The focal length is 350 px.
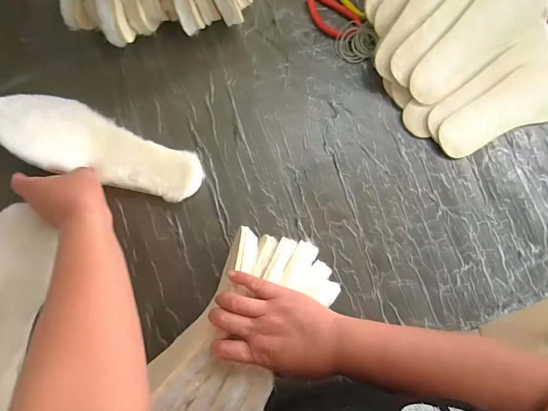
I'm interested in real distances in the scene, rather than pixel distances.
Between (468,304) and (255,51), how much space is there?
0.485 metres

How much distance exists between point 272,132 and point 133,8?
0.242 m

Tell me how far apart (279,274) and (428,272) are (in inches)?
9.24

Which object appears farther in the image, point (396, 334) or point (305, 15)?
point (305, 15)

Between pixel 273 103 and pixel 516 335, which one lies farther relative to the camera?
pixel 516 335

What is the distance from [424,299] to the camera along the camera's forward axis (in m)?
0.488

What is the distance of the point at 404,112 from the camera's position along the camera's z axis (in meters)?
0.520

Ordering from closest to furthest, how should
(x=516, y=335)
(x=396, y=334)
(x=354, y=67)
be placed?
(x=396, y=334) → (x=354, y=67) → (x=516, y=335)

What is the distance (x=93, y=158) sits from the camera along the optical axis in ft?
1.538

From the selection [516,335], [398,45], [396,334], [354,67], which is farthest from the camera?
[516,335]

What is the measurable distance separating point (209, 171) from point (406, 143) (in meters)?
0.298

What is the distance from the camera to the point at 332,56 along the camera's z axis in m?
0.535

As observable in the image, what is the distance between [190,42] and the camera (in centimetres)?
52.0

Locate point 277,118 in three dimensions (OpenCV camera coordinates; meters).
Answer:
(0.007, -0.129, 0.519)

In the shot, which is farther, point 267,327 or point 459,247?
point 459,247

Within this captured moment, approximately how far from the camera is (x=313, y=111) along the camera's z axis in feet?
1.715

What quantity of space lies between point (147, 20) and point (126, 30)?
0.104ft

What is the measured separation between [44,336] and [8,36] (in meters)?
0.436

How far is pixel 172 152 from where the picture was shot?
0.485m

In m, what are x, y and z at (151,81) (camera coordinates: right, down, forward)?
(-0.176, -0.181, 0.516)

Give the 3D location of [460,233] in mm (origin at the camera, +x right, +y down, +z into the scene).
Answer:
(278, 40, 504)

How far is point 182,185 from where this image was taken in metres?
0.478

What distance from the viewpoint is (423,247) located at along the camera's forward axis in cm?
50.0
